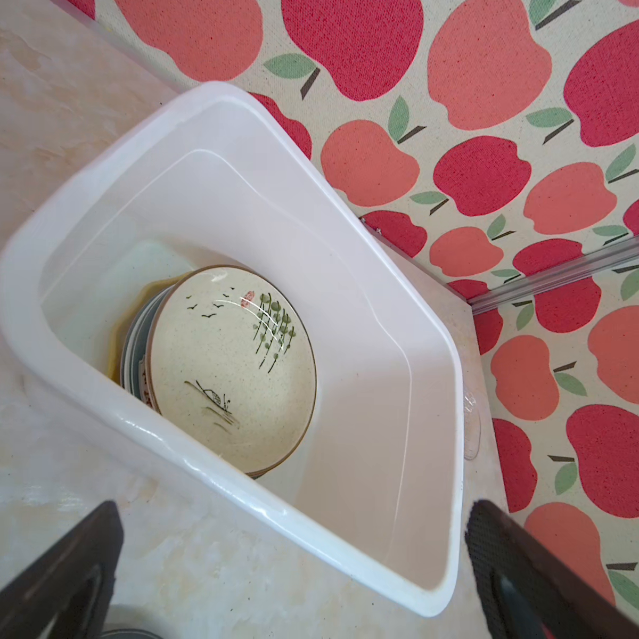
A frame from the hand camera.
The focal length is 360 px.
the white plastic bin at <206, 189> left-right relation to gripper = Left.
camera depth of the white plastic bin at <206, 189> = 31.1 centimeters.
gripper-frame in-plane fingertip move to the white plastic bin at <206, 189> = Left: 7.9 centimeters, up: 3.7 centimeters.
